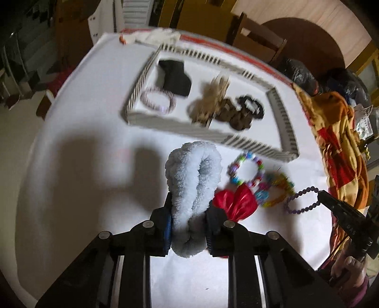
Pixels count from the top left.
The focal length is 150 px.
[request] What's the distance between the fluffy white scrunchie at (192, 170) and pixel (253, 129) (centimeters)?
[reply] 23.2
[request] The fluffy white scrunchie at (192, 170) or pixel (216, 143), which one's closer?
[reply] fluffy white scrunchie at (192, 170)
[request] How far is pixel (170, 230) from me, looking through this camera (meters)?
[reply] 0.082
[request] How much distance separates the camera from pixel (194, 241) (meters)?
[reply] 0.087
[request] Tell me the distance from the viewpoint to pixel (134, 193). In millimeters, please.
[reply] 169
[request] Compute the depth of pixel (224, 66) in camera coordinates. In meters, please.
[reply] 0.304
